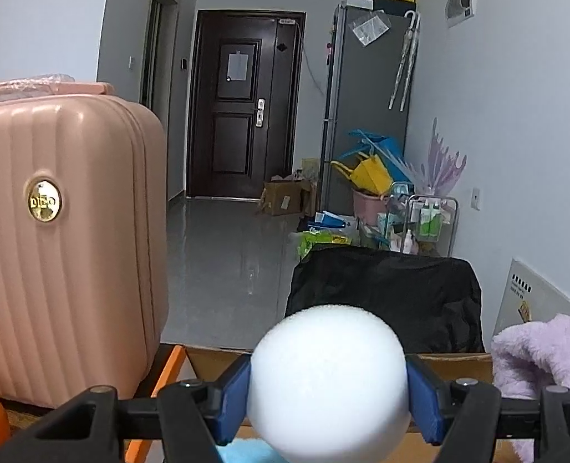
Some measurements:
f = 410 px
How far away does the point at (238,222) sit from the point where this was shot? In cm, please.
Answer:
Roughly 383.4 centimeters
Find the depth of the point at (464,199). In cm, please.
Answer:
Roughly 174.1 centimeters
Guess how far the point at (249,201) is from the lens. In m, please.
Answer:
Roughly 4.606 meters
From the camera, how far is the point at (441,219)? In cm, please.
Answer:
Roughly 168.9 centimeters
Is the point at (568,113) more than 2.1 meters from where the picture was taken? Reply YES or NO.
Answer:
NO
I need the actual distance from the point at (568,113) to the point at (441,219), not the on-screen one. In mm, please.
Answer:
Roughly 788 millimeters
